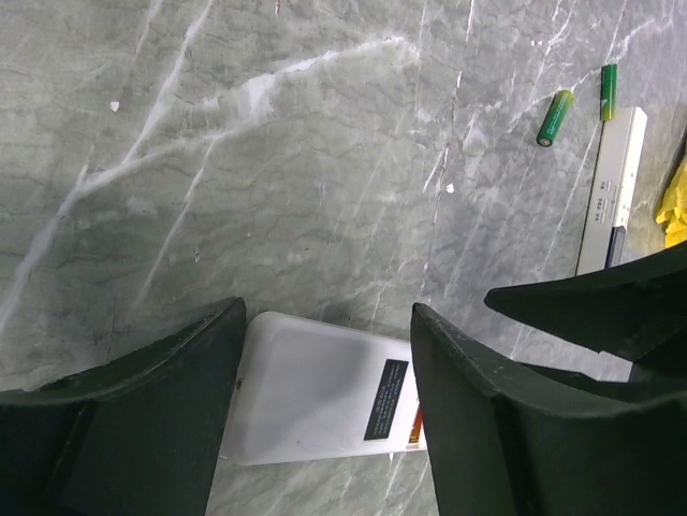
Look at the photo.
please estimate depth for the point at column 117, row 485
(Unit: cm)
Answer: 7.0 centimeters
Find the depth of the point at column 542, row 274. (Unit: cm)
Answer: 32.0 centimeters
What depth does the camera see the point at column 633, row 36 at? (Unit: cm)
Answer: 37.6 centimeters
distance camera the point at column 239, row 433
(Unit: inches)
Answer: 5.6 inches
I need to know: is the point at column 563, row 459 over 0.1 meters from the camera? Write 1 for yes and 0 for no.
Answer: 0
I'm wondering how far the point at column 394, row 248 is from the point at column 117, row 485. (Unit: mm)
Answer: 154 millimeters
